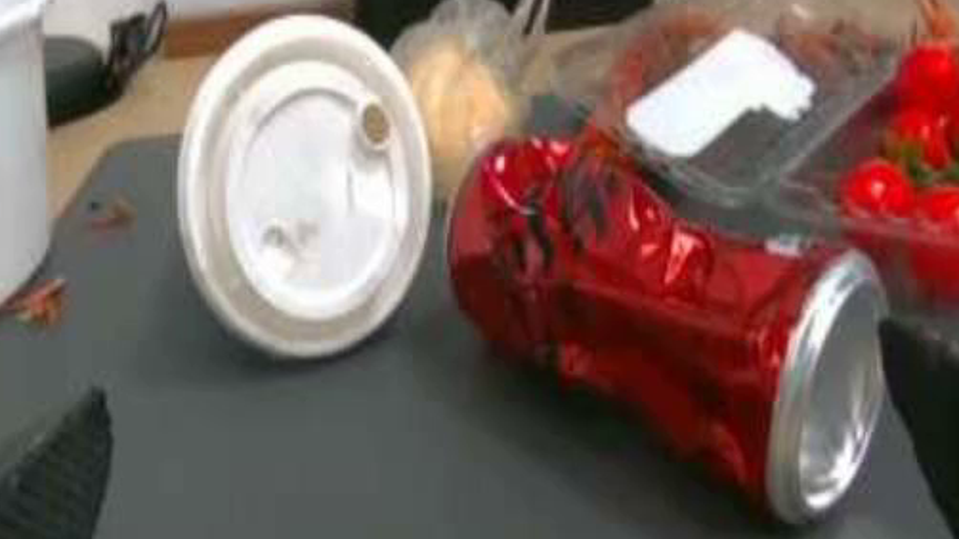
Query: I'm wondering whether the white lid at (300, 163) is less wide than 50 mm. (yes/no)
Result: No
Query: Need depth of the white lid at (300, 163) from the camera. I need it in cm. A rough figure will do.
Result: 32
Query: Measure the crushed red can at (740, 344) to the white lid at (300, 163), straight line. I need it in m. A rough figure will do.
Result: 0.15
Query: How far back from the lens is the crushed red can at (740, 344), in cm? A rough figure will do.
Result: 23
